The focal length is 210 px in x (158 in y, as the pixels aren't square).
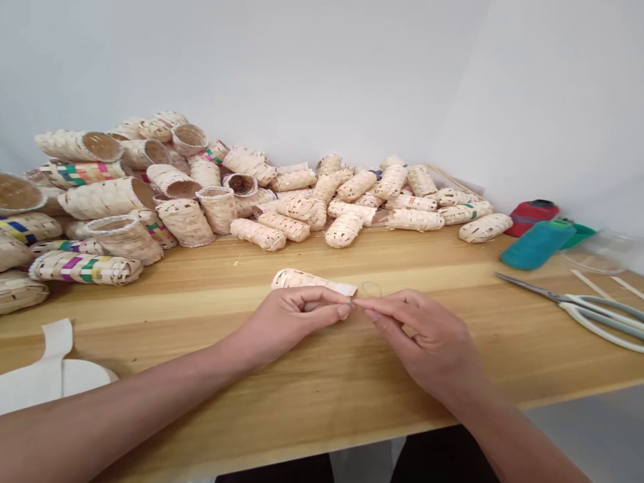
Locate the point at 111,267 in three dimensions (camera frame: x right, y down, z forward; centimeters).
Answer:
(-29.9, 4.8, 29.4)

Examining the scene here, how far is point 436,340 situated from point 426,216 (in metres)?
0.352

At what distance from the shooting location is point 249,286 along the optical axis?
31.5cm

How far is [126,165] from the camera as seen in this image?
0.410 meters

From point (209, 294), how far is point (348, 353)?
0.692 ft

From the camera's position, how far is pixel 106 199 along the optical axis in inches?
13.73

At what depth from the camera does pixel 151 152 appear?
0.445 m

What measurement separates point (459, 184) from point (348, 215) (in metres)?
0.428

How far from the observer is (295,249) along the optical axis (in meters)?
0.406

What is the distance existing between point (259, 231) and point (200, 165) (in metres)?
0.258

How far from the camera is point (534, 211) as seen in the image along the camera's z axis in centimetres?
42.2

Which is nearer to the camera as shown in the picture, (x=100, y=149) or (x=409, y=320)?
(x=409, y=320)

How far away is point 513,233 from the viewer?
457mm

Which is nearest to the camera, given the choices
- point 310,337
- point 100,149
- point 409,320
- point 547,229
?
point 409,320

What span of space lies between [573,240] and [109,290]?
795mm

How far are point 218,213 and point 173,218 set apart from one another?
0.077 meters

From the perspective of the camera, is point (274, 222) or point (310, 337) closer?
point (310, 337)

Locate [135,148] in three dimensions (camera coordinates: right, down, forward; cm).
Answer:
(-34.8, -23.0, 38.9)

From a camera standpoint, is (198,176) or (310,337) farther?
(198,176)

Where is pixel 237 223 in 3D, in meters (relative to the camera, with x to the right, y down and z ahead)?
(-0.167, -0.047, 0.412)

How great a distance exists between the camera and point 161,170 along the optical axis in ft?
1.250

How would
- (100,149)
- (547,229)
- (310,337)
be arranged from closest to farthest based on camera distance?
(310,337)
(547,229)
(100,149)

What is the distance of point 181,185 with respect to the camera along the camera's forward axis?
1.452 ft
